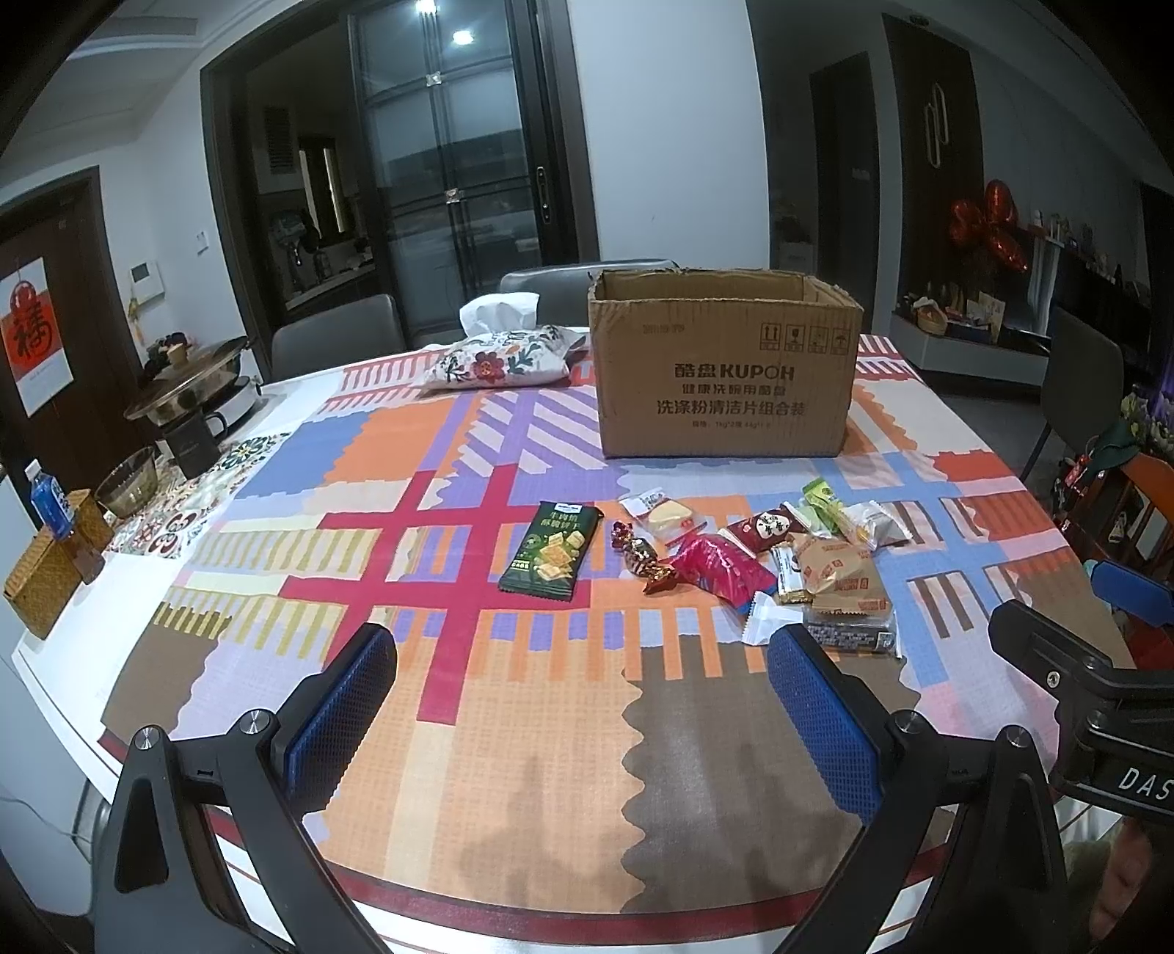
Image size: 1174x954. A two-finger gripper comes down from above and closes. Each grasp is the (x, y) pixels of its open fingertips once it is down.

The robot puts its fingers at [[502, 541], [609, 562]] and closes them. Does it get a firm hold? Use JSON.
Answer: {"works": true}

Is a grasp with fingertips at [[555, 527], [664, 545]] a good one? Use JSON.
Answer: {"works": false, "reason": "finger_hits_object"}

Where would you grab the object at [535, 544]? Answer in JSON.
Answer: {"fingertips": [[512, 543], [599, 555]]}

